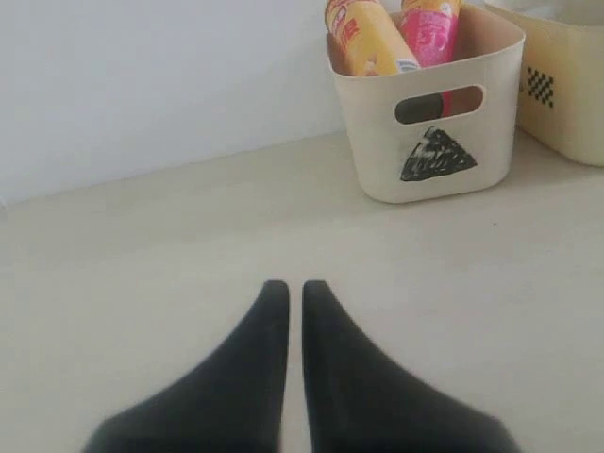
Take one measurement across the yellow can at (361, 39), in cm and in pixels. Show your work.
True size ≈ 6.1 cm
Opposite edges: (341, 50), (394, 24)
Size in pixels = √((394 − 341)² + (50 − 24)²) = 59 px
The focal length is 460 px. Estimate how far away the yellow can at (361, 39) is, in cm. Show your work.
Depth = focal length × true size ÷ size in pixels = 460 × 6.1 ÷ 59 = 47.6 cm
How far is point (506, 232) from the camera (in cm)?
41.4
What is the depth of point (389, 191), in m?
0.476
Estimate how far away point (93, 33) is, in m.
0.583
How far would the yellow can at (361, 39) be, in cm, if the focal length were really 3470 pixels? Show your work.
Depth = focal length × true size ÷ size in pixels = 3470 × 6.1 ÷ 59 = 358.8 cm
